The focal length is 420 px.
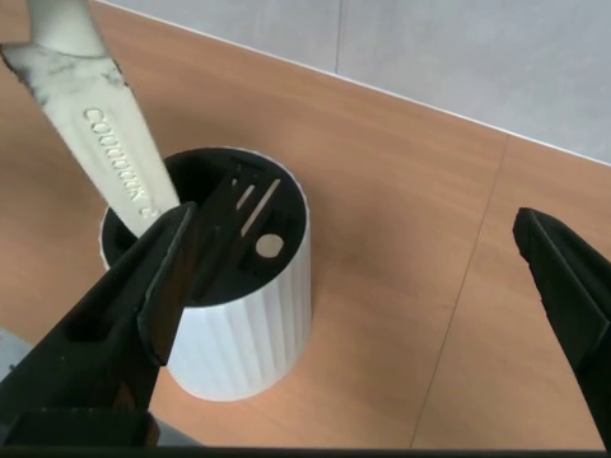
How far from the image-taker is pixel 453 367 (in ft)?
1.45

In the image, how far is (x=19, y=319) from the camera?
1.567 ft

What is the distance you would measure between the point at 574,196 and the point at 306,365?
0.46 metres

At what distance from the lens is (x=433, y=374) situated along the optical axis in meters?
0.44

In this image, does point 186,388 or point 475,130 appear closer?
point 186,388

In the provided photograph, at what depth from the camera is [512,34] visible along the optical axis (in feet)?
1.77

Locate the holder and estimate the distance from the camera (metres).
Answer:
(237, 319), 0.295 metres

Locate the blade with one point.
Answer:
(103,126)

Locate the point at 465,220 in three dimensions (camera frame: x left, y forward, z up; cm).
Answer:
(-22.6, 57.7, 1.2)

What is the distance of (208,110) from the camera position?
2.410 feet

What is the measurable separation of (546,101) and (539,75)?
1.60 inches

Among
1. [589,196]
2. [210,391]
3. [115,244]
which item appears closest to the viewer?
[115,244]

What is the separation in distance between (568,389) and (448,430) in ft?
0.47

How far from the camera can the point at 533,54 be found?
0.54m

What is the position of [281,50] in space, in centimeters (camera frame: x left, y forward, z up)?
(4.2, 75.1, 32.2)

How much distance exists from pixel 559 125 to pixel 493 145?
9.5 centimetres

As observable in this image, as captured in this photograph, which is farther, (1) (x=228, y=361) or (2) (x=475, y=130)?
(2) (x=475, y=130)

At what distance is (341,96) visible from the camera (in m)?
0.71

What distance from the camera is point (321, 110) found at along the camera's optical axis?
2.328 ft
